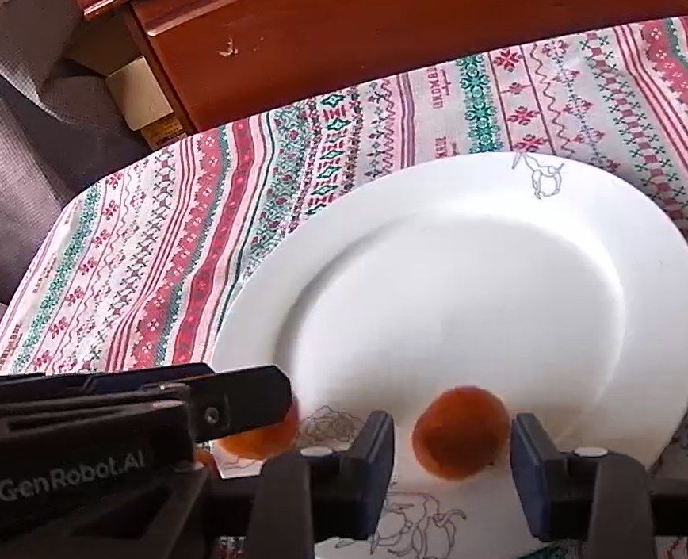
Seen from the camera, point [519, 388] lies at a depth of 19.9 cm.
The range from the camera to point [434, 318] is 23.8 cm.
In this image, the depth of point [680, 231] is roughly 22.3 cm.
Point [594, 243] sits 22.7 cm from the camera.
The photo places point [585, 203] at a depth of 23.9 cm.
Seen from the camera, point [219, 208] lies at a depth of 37.7 cm.
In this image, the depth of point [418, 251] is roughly 27.0 cm.
